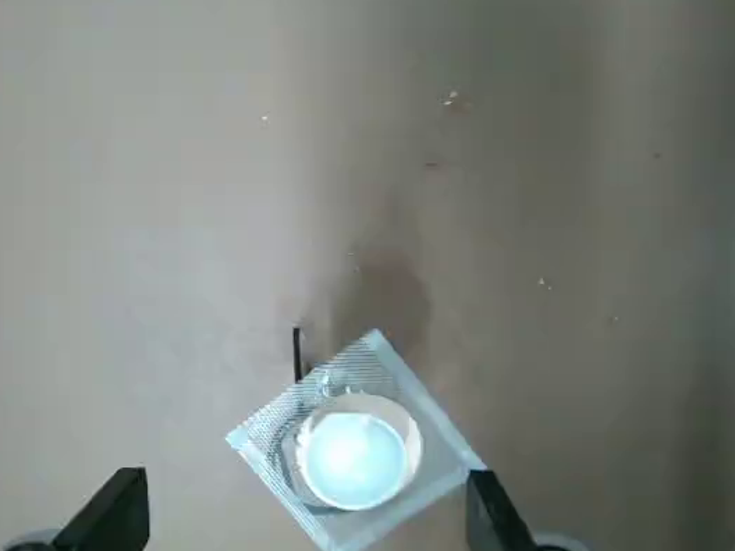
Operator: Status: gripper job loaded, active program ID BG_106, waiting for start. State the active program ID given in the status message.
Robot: BG_106
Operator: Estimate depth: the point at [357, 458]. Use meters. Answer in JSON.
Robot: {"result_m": 0.333}
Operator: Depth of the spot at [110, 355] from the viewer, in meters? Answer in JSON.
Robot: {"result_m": 0.455}
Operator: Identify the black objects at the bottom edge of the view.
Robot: They are the fingers of the gripper.
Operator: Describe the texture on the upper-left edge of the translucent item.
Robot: Fine ridges or ribbed lines
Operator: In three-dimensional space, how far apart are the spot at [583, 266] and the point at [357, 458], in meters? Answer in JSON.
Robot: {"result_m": 0.275}
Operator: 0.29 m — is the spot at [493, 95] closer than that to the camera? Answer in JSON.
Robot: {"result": false}
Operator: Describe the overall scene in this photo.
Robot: A pale, squarish translucent item with a round whitish piece on it sits on a plain grey-brown surface. Two dark gripper fingers reach in from the bottom edge, one on each side of it. A few small specks and a thin black piece are also visible on the surface.
